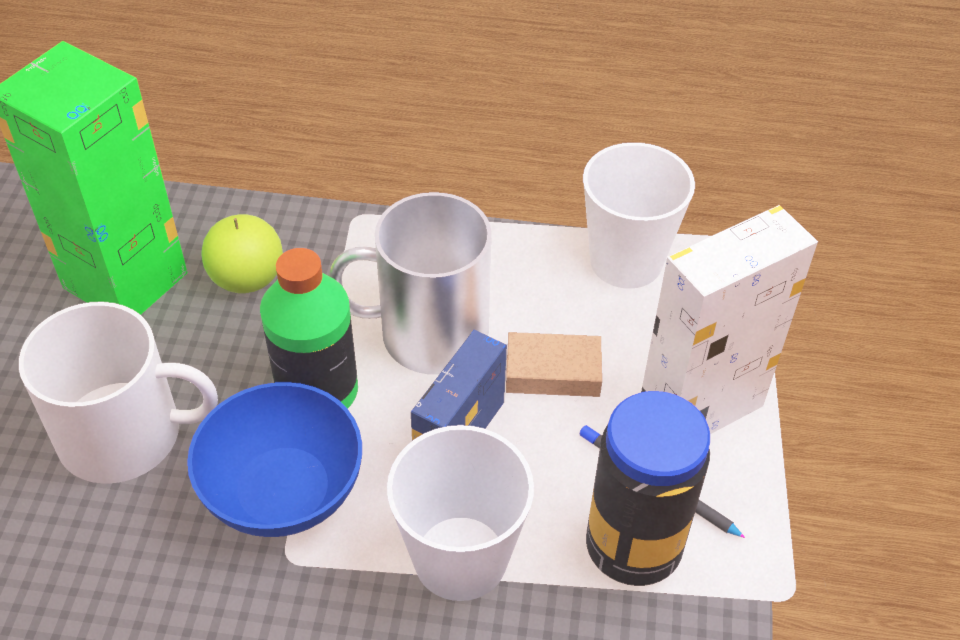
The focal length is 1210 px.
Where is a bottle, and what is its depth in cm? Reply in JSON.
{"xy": [309, 327], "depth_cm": 81.7}
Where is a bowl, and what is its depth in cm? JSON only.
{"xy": [275, 459], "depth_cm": 86.8}
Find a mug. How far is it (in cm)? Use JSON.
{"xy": [427, 301], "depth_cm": 85.7}
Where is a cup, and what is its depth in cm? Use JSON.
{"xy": [635, 194], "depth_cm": 98.6}
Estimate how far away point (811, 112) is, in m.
2.18
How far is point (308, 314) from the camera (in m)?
0.81
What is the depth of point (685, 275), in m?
0.75
